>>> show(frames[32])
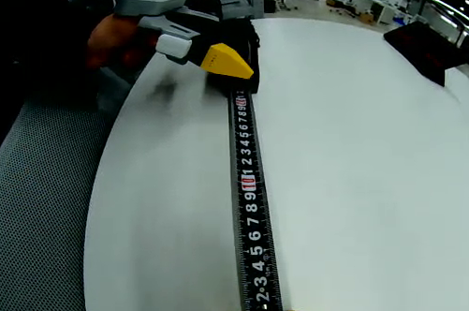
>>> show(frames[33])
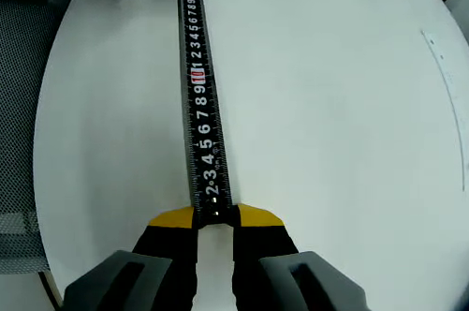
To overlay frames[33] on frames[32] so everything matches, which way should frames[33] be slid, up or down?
down
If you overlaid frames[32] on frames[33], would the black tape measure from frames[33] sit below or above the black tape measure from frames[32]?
above
